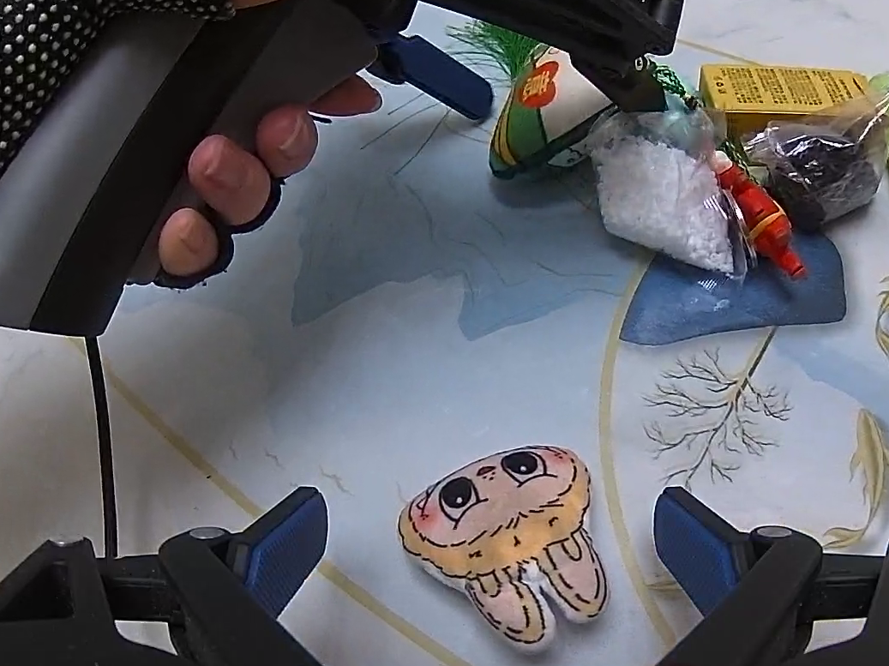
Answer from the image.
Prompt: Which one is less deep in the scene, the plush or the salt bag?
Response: Comparing the plush with the salt bag, the nearer to the camera is the plush.

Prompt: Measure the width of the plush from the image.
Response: Edge to edge, the plush spans 1.6 in.

